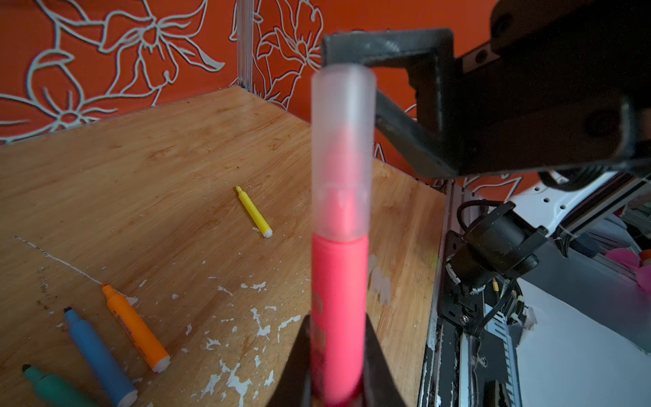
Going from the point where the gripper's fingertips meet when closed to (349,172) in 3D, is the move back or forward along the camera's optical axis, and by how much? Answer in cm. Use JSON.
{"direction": "back", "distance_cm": 4.3}

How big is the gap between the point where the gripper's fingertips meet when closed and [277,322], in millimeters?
233

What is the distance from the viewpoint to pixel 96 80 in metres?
0.462

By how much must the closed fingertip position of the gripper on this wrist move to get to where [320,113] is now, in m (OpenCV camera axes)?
(-0.001, -0.068, -0.043)

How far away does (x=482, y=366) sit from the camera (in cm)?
31.7

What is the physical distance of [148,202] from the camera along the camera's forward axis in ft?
1.196

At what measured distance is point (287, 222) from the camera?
408 mm

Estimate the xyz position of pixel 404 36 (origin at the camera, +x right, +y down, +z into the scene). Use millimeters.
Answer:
(30, -61, 93)

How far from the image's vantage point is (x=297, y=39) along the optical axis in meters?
0.660

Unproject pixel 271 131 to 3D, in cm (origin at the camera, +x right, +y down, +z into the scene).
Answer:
(-15.8, -15.7, 60.0)

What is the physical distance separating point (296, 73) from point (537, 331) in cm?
79.6

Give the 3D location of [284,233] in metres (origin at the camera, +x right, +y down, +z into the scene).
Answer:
(-0.080, 0.060, 0.391)

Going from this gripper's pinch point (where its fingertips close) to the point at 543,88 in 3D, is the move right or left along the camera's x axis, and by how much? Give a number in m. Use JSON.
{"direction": "right", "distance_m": 0.083}

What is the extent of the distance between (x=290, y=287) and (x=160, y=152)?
0.362 meters

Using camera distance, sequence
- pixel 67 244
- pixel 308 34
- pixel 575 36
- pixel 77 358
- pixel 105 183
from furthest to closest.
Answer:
pixel 308 34 → pixel 105 183 → pixel 67 244 → pixel 77 358 → pixel 575 36

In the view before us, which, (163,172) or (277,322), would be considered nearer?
(277,322)

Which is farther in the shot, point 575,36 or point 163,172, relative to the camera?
point 163,172

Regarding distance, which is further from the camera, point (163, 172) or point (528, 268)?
point (163, 172)

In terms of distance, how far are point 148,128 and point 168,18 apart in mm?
250

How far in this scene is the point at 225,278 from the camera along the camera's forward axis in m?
0.314

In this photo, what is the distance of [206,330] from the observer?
10.57 inches

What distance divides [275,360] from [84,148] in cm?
47.4

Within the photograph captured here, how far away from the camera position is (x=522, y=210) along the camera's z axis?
1.040 ft

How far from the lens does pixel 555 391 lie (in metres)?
0.321

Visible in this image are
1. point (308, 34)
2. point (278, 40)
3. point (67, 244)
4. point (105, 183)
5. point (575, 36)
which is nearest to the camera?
point (575, 36)

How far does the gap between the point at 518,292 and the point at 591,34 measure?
0.477m
